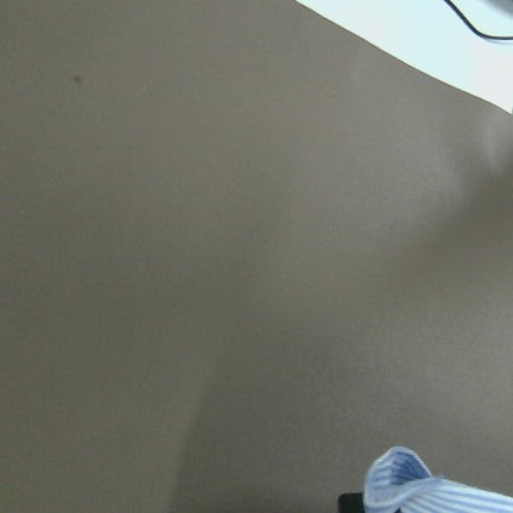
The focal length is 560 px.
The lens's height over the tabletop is 23.8 cm.
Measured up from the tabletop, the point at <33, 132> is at 0.0 cm.
